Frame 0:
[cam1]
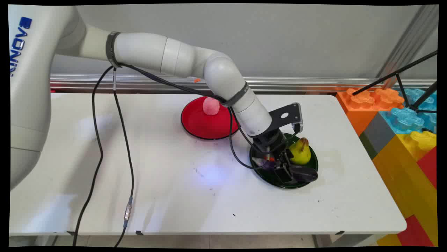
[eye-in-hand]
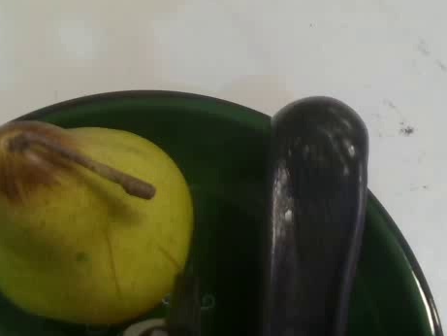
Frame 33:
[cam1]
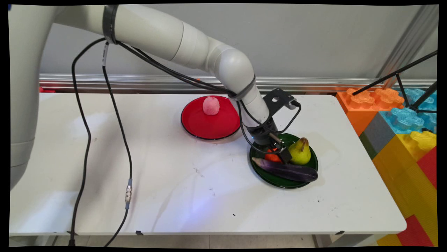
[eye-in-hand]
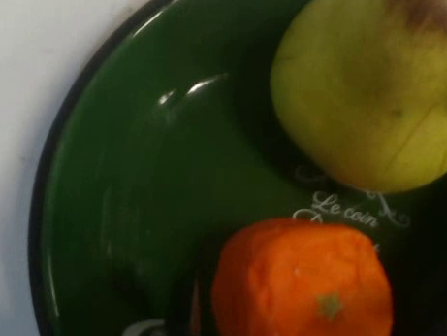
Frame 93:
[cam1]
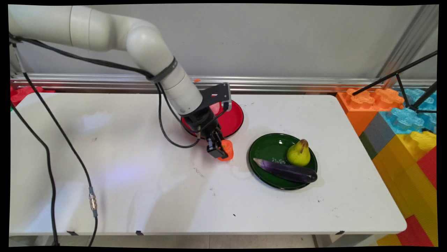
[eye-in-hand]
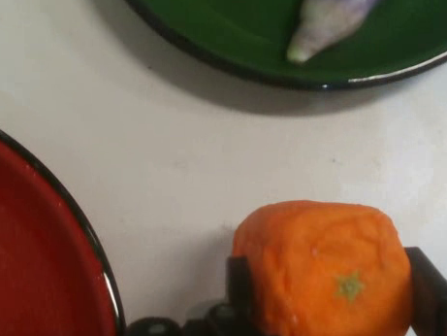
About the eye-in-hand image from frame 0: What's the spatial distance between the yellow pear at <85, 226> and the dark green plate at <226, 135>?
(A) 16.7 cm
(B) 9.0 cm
B

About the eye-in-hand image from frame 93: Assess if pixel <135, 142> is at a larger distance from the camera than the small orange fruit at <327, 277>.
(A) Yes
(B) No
A

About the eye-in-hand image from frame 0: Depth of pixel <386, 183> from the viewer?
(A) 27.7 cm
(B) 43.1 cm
A

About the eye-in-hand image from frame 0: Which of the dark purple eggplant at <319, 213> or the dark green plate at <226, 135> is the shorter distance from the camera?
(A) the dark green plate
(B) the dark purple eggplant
B

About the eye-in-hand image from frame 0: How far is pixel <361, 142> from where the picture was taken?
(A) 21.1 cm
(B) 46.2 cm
A

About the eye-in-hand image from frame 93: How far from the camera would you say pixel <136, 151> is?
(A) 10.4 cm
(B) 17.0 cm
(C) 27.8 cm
C

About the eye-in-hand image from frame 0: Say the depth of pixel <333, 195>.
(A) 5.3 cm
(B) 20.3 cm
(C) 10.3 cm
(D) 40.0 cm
B

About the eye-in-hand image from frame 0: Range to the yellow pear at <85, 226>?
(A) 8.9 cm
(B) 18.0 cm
B

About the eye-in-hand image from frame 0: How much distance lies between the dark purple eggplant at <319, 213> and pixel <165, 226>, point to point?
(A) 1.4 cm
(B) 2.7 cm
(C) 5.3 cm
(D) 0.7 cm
C

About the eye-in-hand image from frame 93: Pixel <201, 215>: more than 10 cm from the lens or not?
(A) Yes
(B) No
A

